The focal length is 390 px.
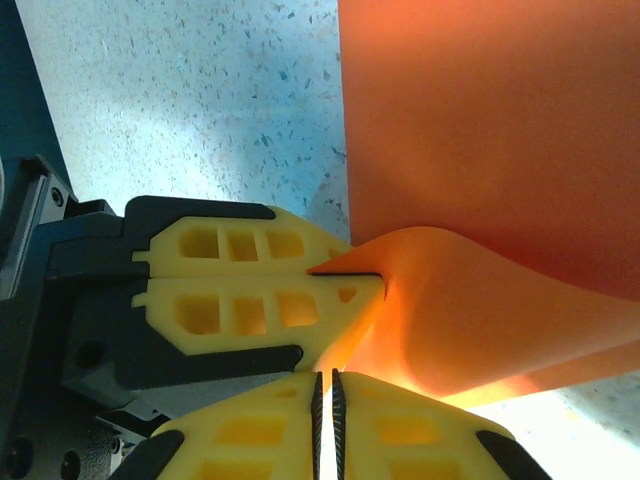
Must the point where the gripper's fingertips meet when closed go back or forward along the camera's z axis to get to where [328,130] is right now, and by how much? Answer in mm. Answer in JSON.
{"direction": "forward", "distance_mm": 26}

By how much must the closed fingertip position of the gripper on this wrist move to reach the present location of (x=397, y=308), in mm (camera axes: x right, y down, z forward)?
(20, -16, 18)

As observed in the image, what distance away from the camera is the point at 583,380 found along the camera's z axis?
7.9 centimetres

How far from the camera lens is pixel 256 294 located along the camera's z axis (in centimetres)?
9.4

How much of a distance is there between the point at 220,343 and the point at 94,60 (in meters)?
0.30

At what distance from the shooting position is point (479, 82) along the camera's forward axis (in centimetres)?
8.0

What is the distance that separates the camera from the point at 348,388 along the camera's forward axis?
7.7 cm

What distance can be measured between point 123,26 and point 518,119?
0.772 ft

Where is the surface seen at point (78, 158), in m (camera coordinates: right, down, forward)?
(-0.287, -0.101, 0.458)

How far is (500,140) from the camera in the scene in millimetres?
80

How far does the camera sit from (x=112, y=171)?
346mm

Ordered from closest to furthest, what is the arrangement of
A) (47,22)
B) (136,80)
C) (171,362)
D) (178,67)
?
(171,362)
(178,67)
(136,80)
(47,22)

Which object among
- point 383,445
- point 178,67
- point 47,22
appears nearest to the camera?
point 383,445

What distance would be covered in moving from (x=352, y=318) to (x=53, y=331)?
0.220ft

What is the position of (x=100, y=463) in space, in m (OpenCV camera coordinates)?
(-0.053, 0.053, 0.094)

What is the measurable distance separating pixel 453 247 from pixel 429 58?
4.3cm

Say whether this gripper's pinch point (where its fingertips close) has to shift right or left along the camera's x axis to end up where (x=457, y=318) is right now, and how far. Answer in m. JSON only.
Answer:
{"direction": "right", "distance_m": 0.031}

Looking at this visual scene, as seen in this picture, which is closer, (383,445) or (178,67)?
(383,445)

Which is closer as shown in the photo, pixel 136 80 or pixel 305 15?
pixel 305 15

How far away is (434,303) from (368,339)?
0.103 feet

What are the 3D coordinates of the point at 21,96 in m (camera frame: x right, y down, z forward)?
(-0.404, -0.199, 0.522)

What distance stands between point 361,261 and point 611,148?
60 mm

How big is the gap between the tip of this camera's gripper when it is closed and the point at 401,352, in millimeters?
28

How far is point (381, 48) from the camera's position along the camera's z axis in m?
0.10

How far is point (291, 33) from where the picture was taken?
119 millimetres

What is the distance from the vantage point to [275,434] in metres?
0.06
